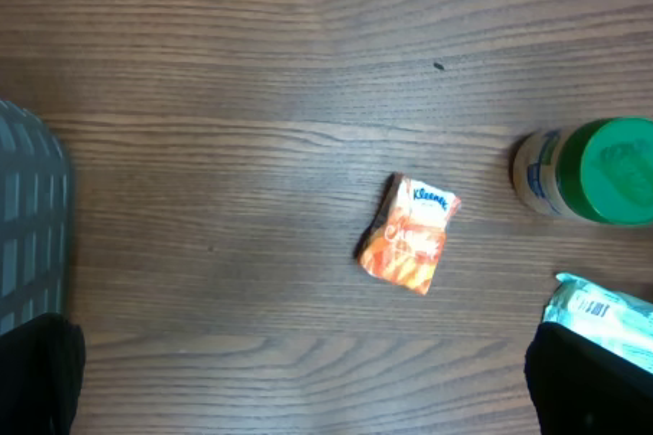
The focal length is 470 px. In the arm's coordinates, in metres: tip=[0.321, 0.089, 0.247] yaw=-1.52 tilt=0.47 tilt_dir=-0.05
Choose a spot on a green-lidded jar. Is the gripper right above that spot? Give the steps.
Green-lidded jar: pixel (598, 173)
Spot straight below the gripper: (282, 226)
Offset right in the picture ≈ 0.186 m
Offset up in the picture ≈ 0.040 m
Picture right, in the arm's axes = (cos(yaw), sin(yaw)) = (cos(-1.52), sin(-1.52)) = (0.051, -0.999)
Picture up, in the arm's axes = (-sin(yaw), cos(yaw)) = (0.999, 0.051)
Move = offset right × picture right + offset up × picture up = 0.186 × (0.051, -0.999) + 0.040 × (0.999, 0.051) = (0.049, -0.184) m
New position = tip + move = (0.321, 0.089) + (0.049, -0.184) = (0.370, -0.095) m
Length of the move = √(0.049² + (-0.184)²) = 0.190 m
Lined up (within 0.02 m)? 0.190 ≥ 0.02, so no
